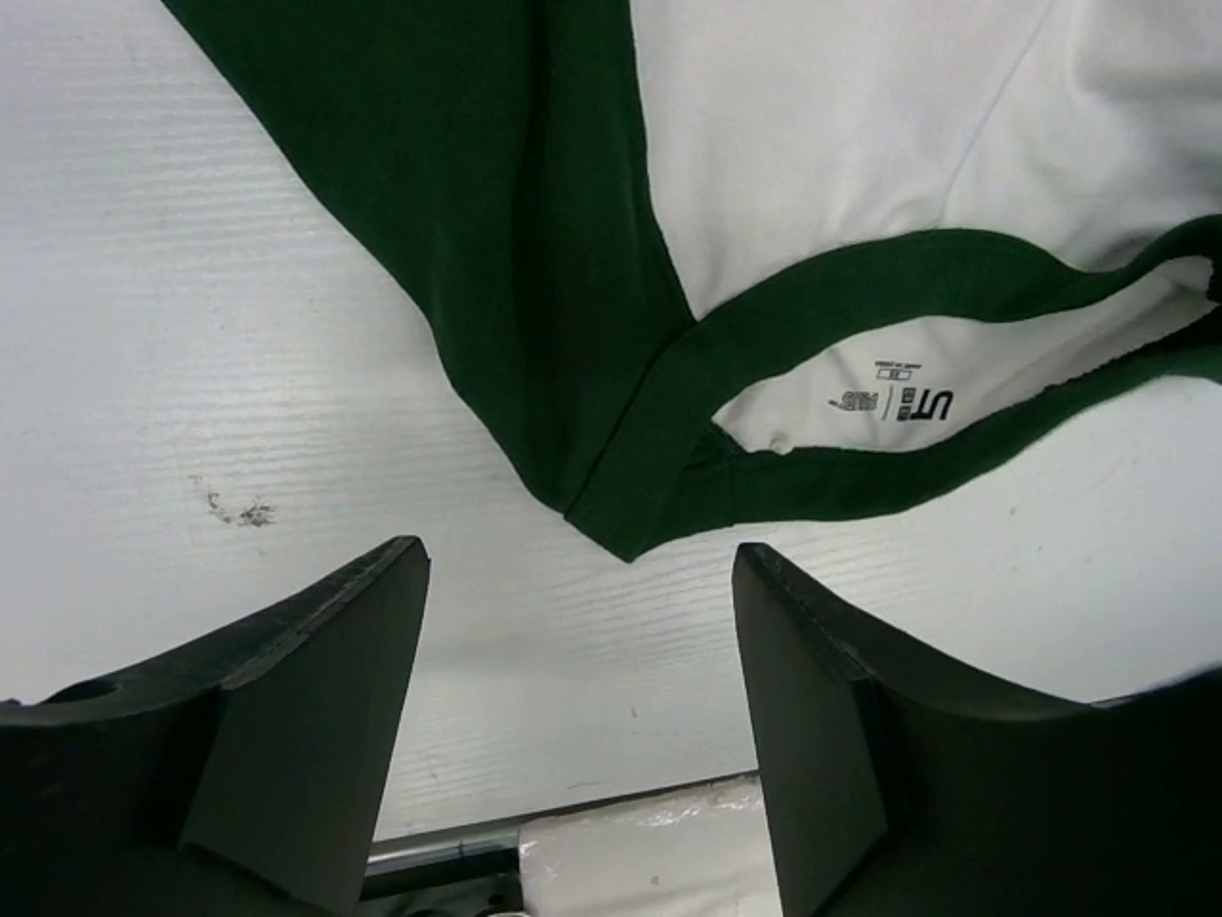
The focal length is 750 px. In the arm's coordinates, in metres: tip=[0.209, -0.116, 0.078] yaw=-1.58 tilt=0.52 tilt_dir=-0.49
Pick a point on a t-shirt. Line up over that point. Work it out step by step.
T-shirt: pixel (745, 258)
Going straight down, the gripper lands at: (527, 442)
Offset right in the picture ≈ 0.061 m
Offset up in the picture ≈ 0.047 m
Picture right, in the arm's axes = (cos(yaw), sin(yaw)) = (cos(-1.58), sin(-1.58)) = (-0.009, -1.000)
Picture up, in the arm's axes = (-sin(yaw), cos(yaw)) = (1.000, -0.009)
Move = offset right · picture right + offset up · picture up = 0.061 · (-0.009, -1.000) + 0.047 · (1.000, -0.009) = (0.046, -0.061) m
Goal = tip + move = (0.209, -0.116) + (0.046, -0.061) = (0.255, -0.177) m
Distance to move = √(0.046² + (-0.061)²) = 0.076 m
Already lined up (within 0.02 m)? 0.076 ≥ 0.02, so no
